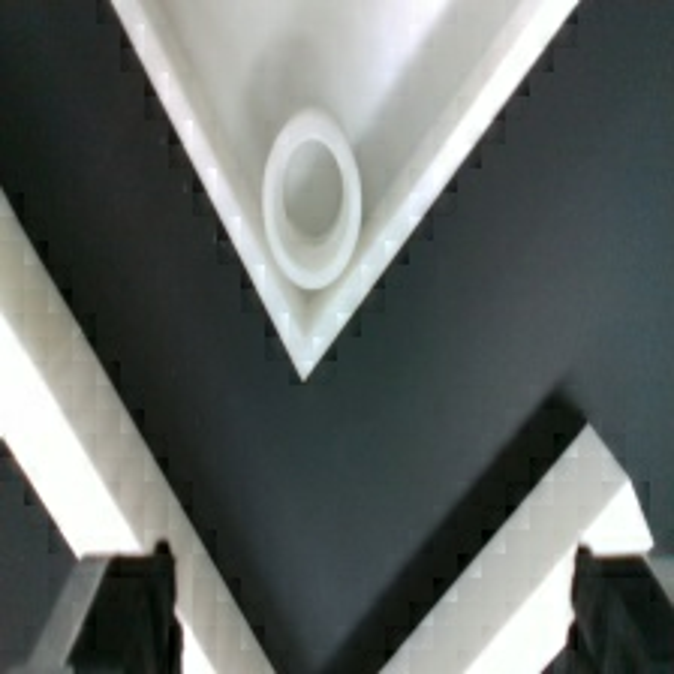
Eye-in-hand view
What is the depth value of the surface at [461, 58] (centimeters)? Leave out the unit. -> 17.2
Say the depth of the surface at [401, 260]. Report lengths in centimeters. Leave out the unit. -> 18.7
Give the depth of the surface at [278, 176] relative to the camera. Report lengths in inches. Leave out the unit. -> 6.0
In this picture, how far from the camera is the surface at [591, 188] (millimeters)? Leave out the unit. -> 186
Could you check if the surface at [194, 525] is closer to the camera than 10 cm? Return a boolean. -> false
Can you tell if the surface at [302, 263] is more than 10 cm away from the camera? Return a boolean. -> true
